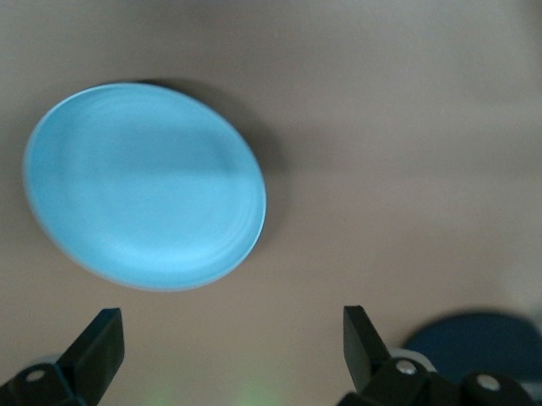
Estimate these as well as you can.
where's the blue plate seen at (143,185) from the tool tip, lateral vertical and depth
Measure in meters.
I'd say 0.091 m to the left, 0.030 m up and 0.179 m forward.
